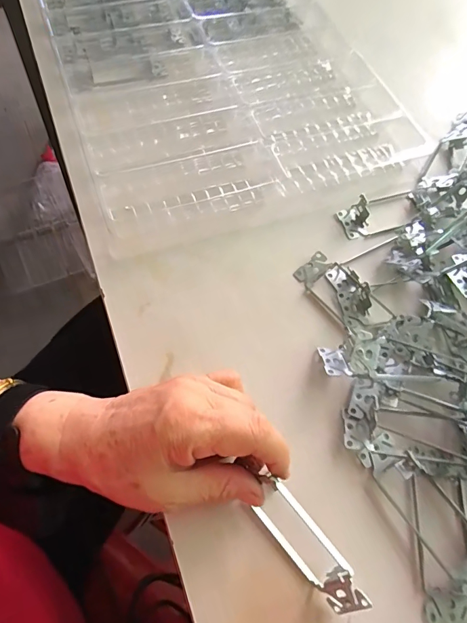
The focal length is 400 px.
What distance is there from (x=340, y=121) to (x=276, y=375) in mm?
292

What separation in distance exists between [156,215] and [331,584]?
311mm

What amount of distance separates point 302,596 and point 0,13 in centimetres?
222.0

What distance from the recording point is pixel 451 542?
29.0 cm

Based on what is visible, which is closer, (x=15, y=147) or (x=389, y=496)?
(x=389, y=496)

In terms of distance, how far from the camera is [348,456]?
1.010 feet

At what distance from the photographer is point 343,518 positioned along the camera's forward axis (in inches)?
11.49

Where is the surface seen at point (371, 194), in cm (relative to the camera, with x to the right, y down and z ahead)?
(14.1, -12.0, 40.5)

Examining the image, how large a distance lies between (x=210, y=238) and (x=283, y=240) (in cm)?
7.0

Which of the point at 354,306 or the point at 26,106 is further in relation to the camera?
the point at 26,106

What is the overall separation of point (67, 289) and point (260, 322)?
898 millimetres

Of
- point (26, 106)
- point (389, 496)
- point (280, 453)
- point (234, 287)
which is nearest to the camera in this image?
point (280, 453)

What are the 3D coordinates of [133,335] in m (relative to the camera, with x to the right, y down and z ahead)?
(-0.082, 0.019, 0.325)

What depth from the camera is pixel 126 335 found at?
32.5 centimetres

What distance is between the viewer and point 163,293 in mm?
339

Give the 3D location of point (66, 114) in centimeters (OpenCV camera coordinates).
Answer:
(-18.4, -21.8, 41.7)

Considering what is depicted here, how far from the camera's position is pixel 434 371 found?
324 mm

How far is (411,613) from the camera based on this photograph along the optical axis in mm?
274

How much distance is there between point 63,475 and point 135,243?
196 mm

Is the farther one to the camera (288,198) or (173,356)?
(288,198)

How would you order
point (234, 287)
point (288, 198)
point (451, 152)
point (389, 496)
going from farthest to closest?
point (451, 152) → point (288, 198) → point (234, 287) → point (389, 496)

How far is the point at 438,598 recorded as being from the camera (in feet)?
0.913

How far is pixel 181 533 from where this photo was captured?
270mm
